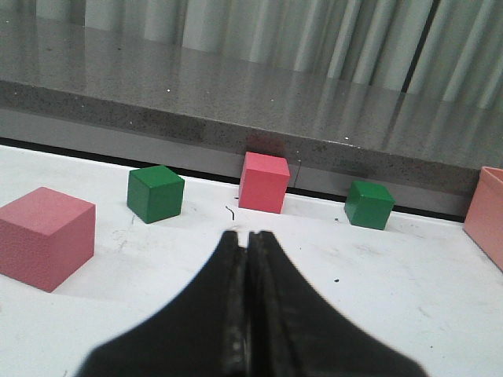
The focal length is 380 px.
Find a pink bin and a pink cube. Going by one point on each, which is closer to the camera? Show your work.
Pink bin: pixel (484, 217), depth: about 55.0 cm
Pink cube: pixel (45, 225), depth: about 31.7 cm
Compare the depths: 31.7 < 55.0
Closer to the camera: pink cube
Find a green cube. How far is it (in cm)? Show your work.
Position in the image: (154, 188)
Opposite edges: (127, 194), (182, 194)
Size in pixels = 182 - 127 = 55 px
Physical size: about 6.5 cm
Distance from the camera = focal length * physical size / size in pixels = 380 * 6.5 / 55 = 44.9 cm
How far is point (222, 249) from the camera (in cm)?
10.8
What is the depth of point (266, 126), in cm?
57.2
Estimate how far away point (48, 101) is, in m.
0.54
